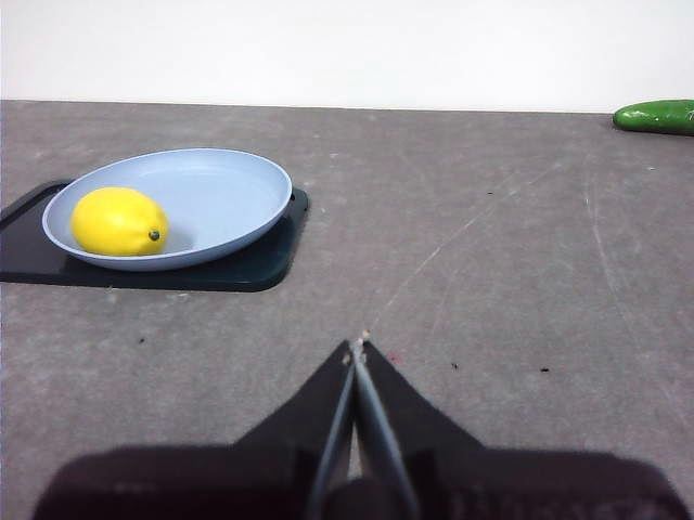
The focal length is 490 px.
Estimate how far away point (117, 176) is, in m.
0.456
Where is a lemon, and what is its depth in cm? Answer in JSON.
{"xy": [114, 221], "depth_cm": 34.0}
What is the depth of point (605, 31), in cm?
66.4
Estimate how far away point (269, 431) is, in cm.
8.3
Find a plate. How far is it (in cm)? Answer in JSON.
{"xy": [220, 197], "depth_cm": 45.4}
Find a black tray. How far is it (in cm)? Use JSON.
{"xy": [29, 259], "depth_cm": 38.0}
